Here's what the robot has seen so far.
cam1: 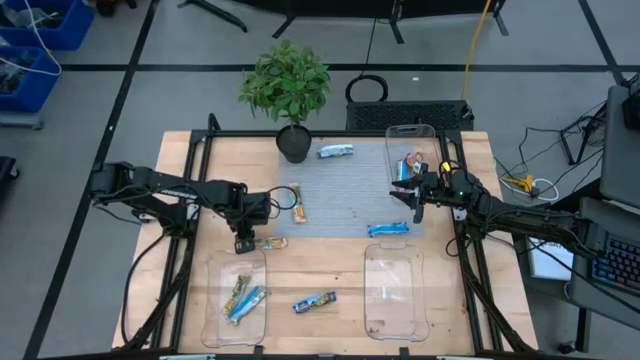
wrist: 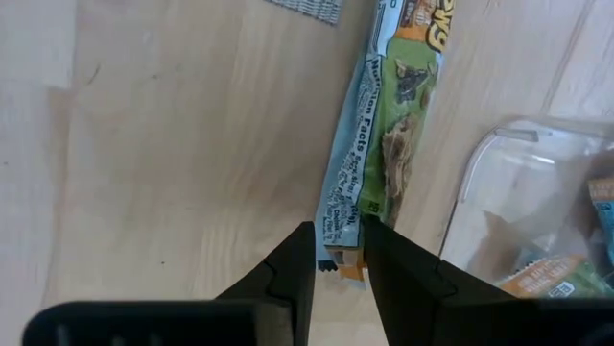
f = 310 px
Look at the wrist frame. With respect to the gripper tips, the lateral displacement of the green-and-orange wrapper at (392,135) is 2 centimetres to the right.
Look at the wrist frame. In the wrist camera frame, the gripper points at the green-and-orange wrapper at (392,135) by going up.
